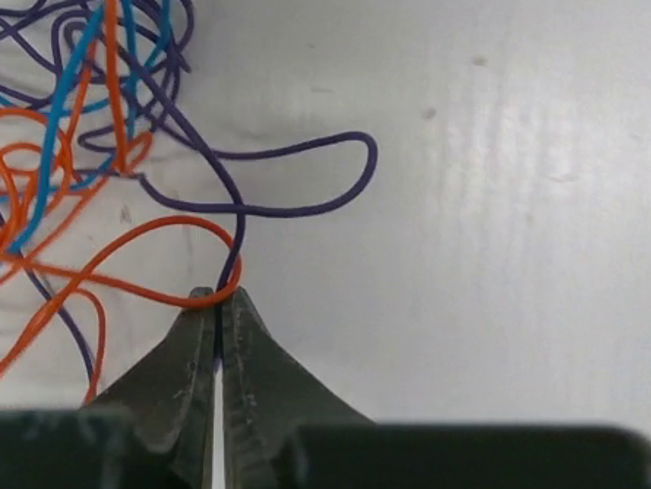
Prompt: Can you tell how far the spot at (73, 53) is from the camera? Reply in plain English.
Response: The spot at (73, 53) is at a depth of 6.1 in.

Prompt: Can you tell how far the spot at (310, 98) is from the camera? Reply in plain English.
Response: The spot at (310, 98) is at a depth of 6.5 in.

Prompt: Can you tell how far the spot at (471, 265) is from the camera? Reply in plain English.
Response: The spot at (471, 265) is at a depth of 6.8 in.

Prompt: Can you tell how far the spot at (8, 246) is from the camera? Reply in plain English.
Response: The spot at (8, 246) is at a depth of 6.7 in.

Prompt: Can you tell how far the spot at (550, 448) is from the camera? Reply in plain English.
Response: The spot at (550, 448) is at a depth of 1.3 in.

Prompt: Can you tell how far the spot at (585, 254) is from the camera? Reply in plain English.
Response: The spot at (585, 254) is at a depth of 6.7 in.

